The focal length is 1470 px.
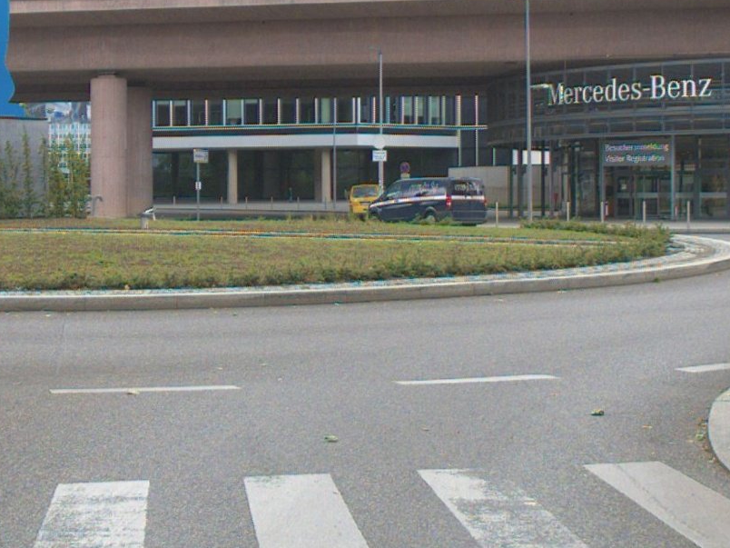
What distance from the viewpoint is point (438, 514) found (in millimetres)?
7113

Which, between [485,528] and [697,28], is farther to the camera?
[697,28]

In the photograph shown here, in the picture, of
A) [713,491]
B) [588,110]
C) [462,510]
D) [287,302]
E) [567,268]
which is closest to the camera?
[462,510]

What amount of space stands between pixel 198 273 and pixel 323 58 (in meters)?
56.9

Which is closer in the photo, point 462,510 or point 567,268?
point 462,510

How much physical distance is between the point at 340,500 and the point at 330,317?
10512 mm

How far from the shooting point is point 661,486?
7.97 metres

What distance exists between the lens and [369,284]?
21344mm

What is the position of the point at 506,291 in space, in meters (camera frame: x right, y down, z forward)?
(2.03, 0.23, 21.58)

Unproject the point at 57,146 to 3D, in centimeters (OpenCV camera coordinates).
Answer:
(-745, -293, 3500)

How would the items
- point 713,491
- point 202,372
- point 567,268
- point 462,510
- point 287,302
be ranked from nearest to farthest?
1. point 462,510
2. point 713,491
3. point 202,372
4. point 287,302
5. point 567,268

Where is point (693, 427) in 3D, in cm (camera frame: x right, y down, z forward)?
(218, 97, 1020)

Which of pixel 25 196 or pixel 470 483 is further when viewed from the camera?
pixel 25 196

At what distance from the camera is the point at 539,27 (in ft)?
246

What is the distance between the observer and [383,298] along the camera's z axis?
2025 cm

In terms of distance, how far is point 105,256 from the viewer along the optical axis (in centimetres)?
2285

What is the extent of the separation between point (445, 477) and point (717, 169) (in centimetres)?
6807

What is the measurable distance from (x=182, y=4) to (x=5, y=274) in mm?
55519

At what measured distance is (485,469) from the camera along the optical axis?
8.32 meters

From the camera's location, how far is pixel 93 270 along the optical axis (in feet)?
70.2

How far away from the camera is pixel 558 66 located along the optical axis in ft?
253

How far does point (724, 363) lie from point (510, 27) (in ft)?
204

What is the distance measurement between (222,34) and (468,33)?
12.9 meters
